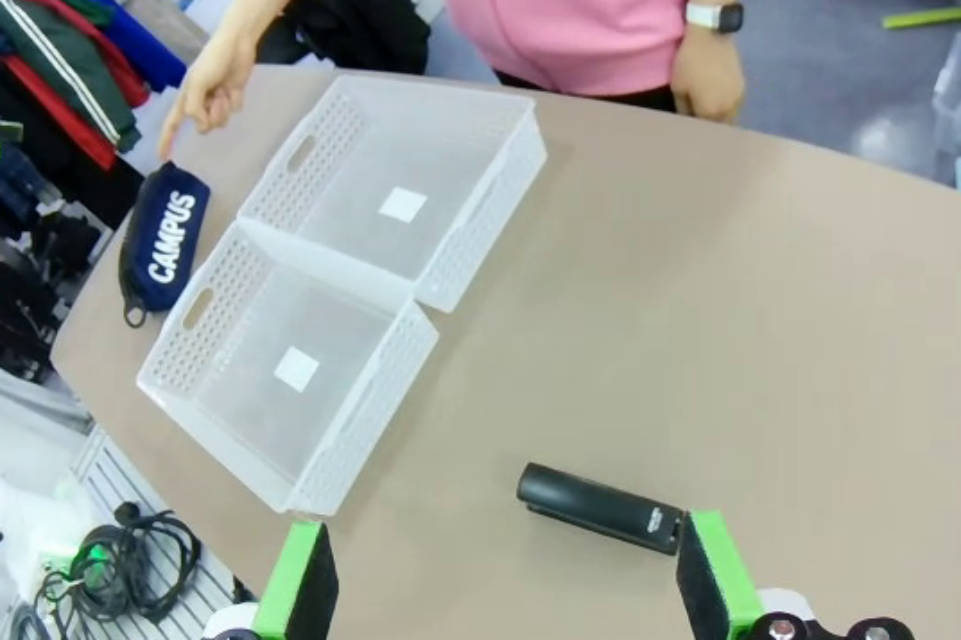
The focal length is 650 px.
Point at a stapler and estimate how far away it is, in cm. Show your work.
Pixel: (603, 511)
Edge pixels: (592, 532), (607, 485)
Span in the image = sqrt((607 - 592)^2 + (532 - 485)^2) = 49 px
Physical span ≈ 3.3 cm
Depth = focal length * physical span / span in the image = 650 * 3.3 / 49 = 43.8 cm
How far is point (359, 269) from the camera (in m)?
0.58
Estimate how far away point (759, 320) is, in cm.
48.0
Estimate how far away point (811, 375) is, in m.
0.45
